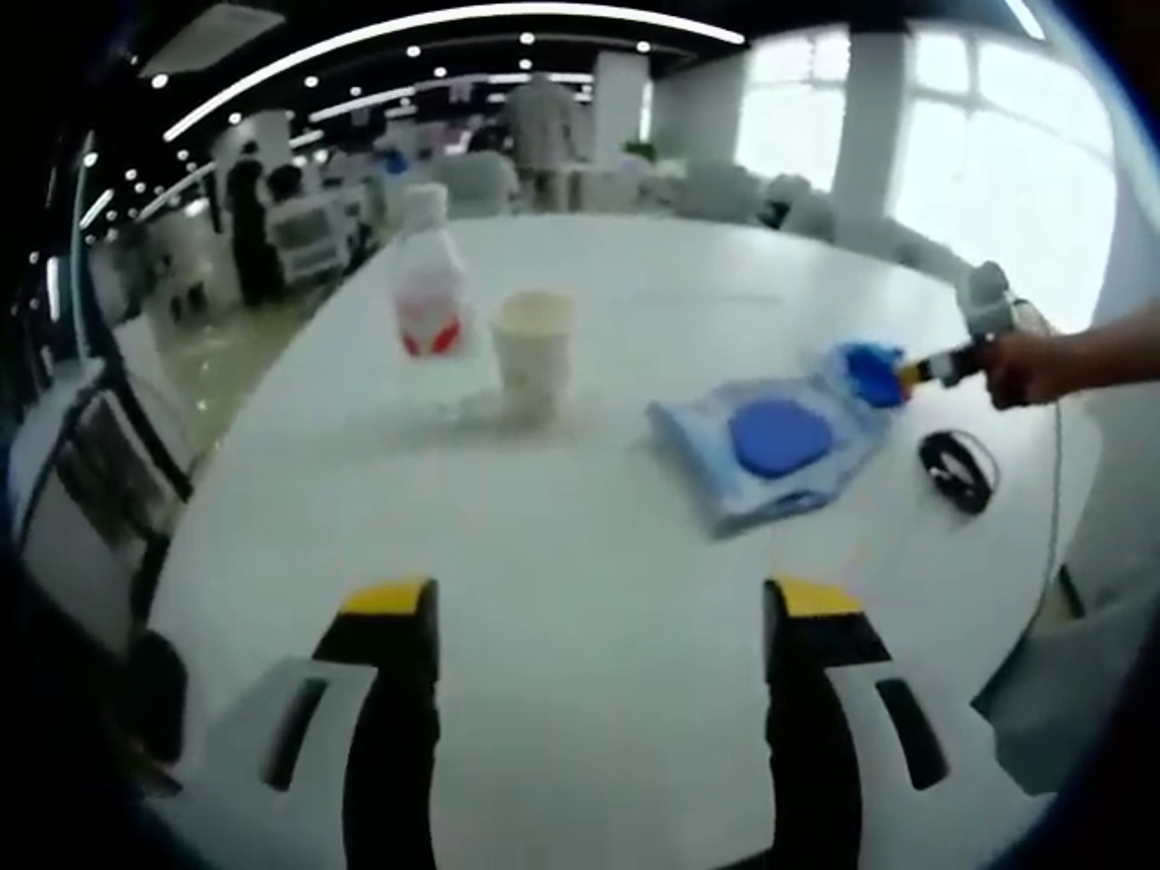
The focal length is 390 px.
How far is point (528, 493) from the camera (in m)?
0.242
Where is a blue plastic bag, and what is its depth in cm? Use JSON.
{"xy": [872, 372], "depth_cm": 32.9}
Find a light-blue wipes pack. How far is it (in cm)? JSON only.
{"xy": [771, 446], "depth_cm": 27.1}
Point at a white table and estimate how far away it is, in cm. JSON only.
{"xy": [597, 725], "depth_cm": 13.9}
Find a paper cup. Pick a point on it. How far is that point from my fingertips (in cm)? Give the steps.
Where the fingertips would meet: pixel (587, 574), depth ≈ 12.4 cm
Paper cup: pixel (531, 354), depth ≈ 25.4 cm
Forward = object depth − fingertip depth = 25.4 − 12.4 = 13.0 cm
Right of the fingertips ≈ -4.0 cm
Down from the fingertips ≈ -9.9 cm
Straight-line distance = √(forward² + right² + down²) = √(13.0² + (-4.0)² + (-9.9)²) = 16.8 cm
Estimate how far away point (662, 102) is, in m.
4.183
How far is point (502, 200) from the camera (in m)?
1.940
